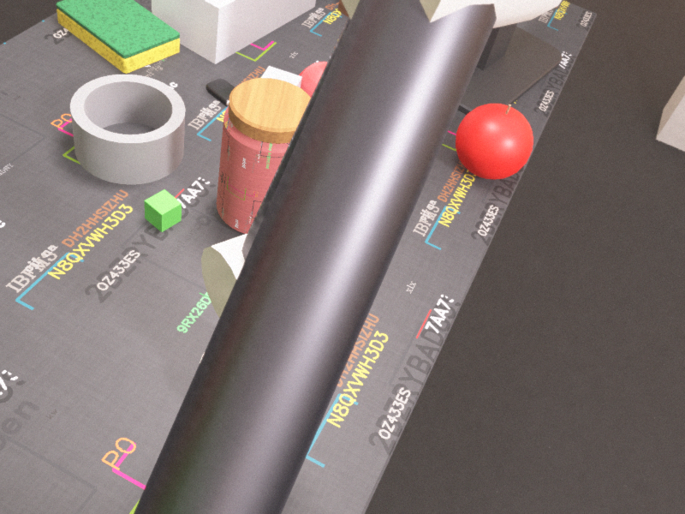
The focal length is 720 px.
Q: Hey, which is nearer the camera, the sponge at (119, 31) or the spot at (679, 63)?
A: The nearer one is the sponge at (119, 31).
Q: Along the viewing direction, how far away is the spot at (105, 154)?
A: 0.620 m from the camera.
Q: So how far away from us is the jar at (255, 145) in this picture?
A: It's 0.555 m away.
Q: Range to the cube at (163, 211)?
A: Close to 0.602 m.
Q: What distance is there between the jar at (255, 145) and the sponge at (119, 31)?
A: That's roughly 0.301 m.
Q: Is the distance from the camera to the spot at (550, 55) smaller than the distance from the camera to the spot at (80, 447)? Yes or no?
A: No.
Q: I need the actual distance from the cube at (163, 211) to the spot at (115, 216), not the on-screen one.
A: Approximately 0.047 m.
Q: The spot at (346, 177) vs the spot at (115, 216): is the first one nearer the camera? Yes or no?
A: Yes.
